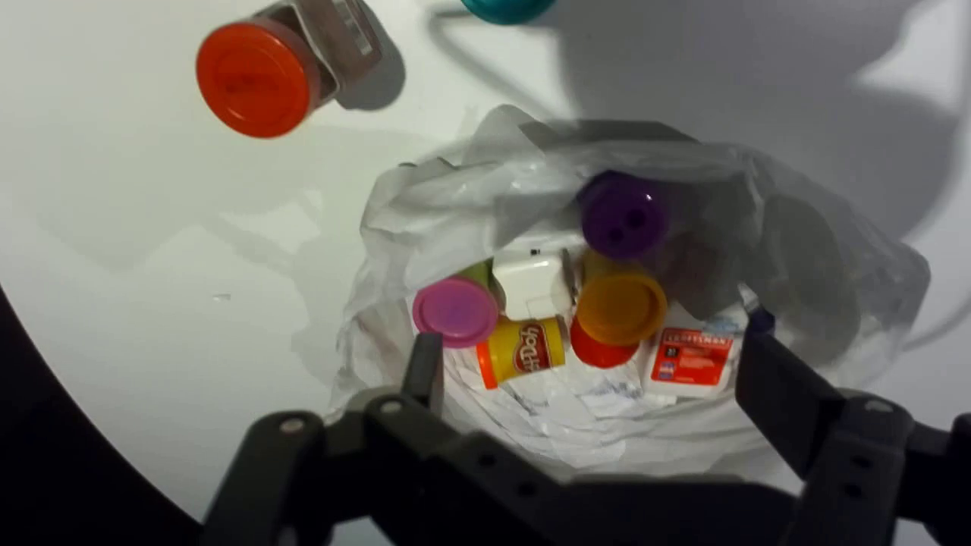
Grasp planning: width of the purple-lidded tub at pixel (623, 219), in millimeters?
The purple-lidded tub at pixel (623, 219): about 43 mm.
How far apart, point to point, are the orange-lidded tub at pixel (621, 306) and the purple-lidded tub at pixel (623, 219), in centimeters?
6.1 cm or so.
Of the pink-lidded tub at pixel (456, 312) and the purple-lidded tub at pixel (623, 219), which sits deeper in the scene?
The pink-lidded tub, by depth.
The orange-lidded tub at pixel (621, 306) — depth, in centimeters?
Close to 32.3 cm.
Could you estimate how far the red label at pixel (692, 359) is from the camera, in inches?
Estimated at 14.1 in.
